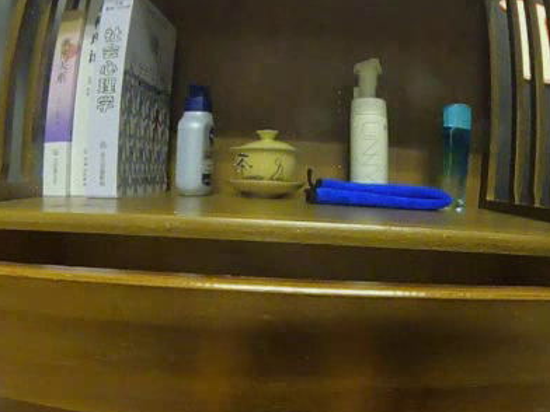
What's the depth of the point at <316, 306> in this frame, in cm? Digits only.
13.0
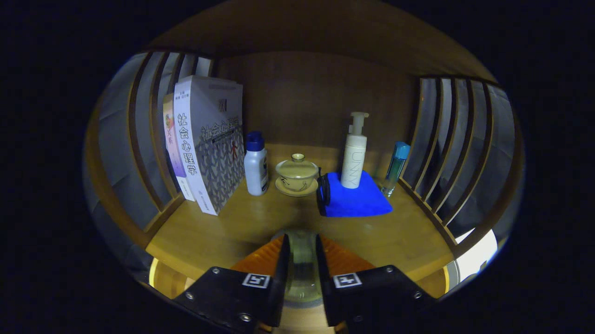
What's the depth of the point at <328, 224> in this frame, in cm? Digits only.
23.5
